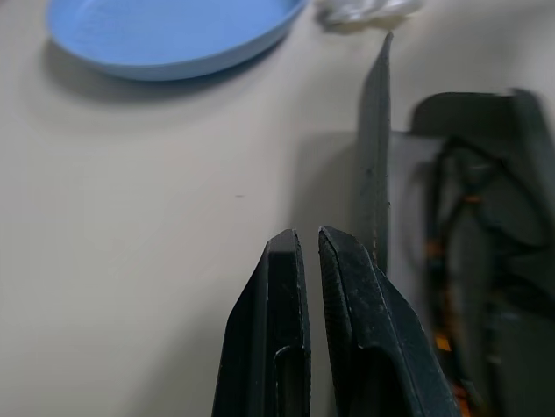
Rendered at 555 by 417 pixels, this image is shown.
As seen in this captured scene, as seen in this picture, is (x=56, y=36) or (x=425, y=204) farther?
(x=56, y=36)

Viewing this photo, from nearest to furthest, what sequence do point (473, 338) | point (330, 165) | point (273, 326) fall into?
point (273, 326) → point (473, 338) → point (330, 165)

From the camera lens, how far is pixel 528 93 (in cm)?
15.6

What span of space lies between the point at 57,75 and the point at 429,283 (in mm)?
274

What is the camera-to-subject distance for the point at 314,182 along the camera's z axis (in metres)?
0.173

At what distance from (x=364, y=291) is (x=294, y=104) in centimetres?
15.8

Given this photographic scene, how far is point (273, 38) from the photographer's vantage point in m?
0.225

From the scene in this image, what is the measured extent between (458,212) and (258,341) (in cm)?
12.3

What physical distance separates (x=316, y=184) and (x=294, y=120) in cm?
4.6

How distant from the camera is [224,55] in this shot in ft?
0.686

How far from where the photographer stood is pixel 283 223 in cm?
16.3

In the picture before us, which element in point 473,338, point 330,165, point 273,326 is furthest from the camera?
point 330,165

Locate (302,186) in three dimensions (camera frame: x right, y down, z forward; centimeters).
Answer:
(1.3, -1.1, 17.2)

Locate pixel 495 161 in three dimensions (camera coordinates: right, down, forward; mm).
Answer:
(100, -21, 157)

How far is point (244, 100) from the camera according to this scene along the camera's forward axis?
210mm

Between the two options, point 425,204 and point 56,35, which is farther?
point 56,35

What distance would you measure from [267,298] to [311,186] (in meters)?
0.109

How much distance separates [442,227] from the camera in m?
0.148

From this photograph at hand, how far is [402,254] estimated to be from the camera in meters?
0.147

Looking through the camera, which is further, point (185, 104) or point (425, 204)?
point (185, 104)

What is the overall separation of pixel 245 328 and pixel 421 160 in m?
0.135

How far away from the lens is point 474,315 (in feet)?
0.423

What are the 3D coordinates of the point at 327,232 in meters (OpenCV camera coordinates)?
(0.013, 0.006, 0.087)
